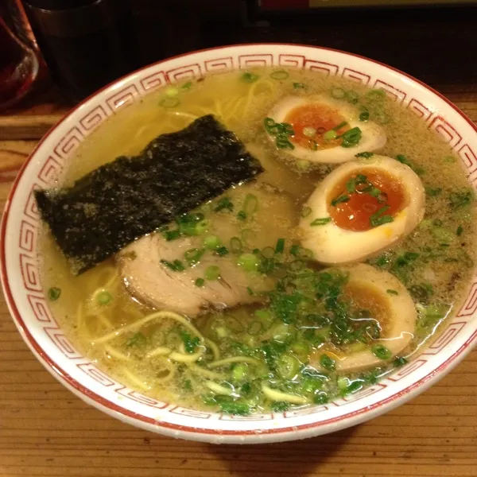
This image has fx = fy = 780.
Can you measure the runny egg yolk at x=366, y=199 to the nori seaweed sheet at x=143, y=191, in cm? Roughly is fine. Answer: 9 cm
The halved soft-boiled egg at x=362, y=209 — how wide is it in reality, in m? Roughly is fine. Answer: 0.04 m
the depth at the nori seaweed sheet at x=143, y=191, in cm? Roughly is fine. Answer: 33 cm
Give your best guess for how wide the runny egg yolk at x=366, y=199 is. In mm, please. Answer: 32 mm
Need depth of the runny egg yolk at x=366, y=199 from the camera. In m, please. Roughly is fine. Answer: 0.32 m
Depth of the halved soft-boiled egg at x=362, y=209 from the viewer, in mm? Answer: 317 mm
